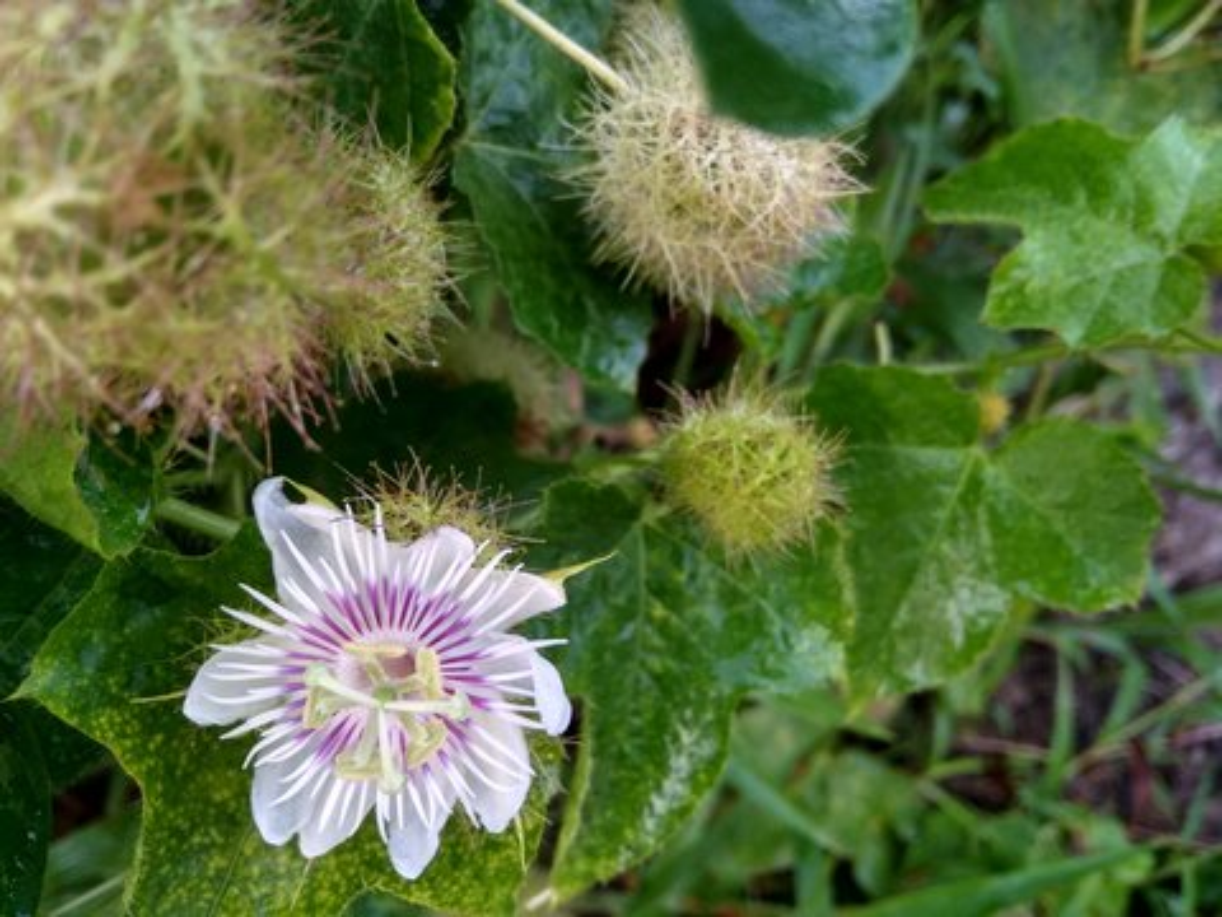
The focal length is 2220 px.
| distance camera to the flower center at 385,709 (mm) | 225 |
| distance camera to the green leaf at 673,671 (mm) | 276 |
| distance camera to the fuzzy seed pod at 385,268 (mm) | 231 |
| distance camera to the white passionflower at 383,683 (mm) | 231 |
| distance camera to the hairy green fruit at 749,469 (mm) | 259 |
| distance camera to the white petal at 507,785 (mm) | 232 |
